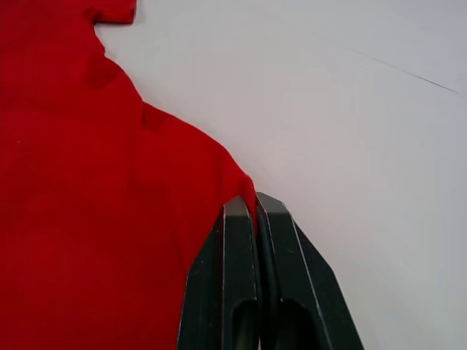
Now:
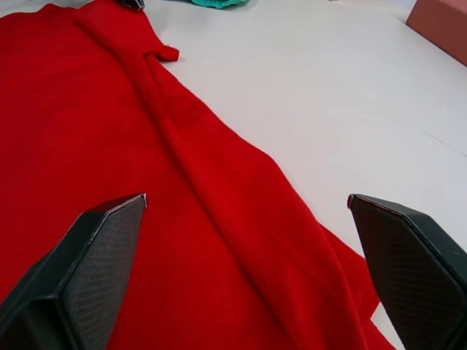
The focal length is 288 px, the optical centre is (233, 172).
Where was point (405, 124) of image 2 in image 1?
[331, 60]
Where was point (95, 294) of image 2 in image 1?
on the gripper
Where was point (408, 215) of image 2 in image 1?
on the gripper
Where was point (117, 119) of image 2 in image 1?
out of view
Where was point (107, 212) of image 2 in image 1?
on the gripper
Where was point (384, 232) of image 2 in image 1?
on the gripper
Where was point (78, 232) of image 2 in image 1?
on the gripper
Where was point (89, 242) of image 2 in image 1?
on the gripper
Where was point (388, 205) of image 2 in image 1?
on the gripper
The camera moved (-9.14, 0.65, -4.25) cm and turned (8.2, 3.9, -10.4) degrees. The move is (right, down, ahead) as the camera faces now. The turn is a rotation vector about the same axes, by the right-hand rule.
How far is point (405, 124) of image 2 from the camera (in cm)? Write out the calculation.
Match in image 1: (331, 60)
Lens distortion: small
Without the rotation = (331, 60) rotated by (-8.2, -3.9, 10.4) degrees = (320, 123)
Shift in x = 320 - 405 = -85 px
Pixels from centre = 320 - 233 = 87 px
Depth = (focal length × move right - pixels from centre × move ahead) / shift = (288 × (-9.14) - 87 × (-4.25)) / (-85) = (-2632.32 - (-369.75)) / (-85) = -2262.57 / (-85) = 26.6 cm
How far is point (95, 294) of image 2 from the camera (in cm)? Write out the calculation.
Match in image 1: it moves with the camera, so can't triangulate
Depth by eye ≈ 6.4 cm
